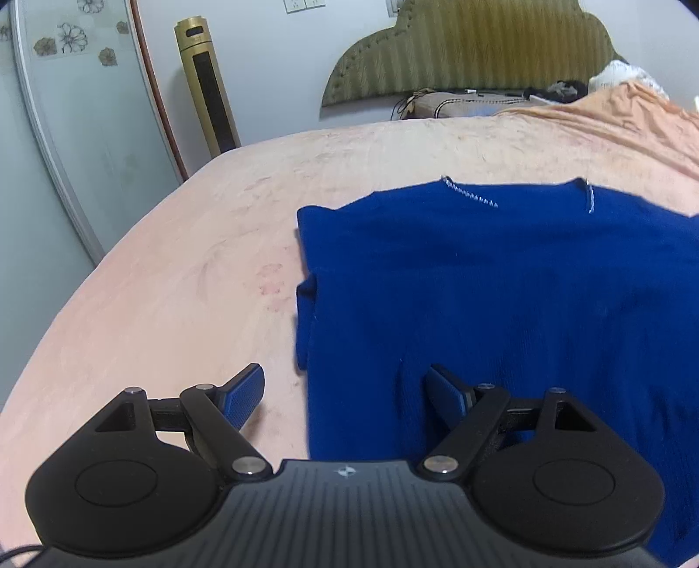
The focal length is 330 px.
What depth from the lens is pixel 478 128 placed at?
0.546 m

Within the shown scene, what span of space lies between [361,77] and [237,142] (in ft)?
1.947

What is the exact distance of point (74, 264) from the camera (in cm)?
65.4

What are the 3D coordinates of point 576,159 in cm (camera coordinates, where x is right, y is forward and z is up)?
(35.3, 38.2, 19.9)

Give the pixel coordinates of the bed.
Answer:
[175, 280]

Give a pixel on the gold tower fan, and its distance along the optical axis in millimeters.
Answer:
(210,88), 966 millimeters

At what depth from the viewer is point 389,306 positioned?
20.2 centimetres

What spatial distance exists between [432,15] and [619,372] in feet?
5.039

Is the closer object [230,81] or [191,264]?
[191,264]

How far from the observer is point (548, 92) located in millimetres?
920

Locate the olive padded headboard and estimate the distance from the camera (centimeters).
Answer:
(472, 48), 111.2 centimeters

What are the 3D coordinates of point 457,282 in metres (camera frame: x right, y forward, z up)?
(0.075, 0.213, 0.005)

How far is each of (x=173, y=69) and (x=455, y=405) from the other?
1623 mm

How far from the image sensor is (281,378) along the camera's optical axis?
0.183 meters

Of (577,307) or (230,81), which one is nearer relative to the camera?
(577,307)

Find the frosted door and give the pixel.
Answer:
(53, 131)

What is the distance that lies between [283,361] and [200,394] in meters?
0.102

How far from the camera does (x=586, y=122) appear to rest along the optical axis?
1.611 ft

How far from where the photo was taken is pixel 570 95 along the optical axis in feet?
2.743

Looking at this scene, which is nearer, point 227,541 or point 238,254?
point 227,541

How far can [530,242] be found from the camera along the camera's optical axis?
237 mm
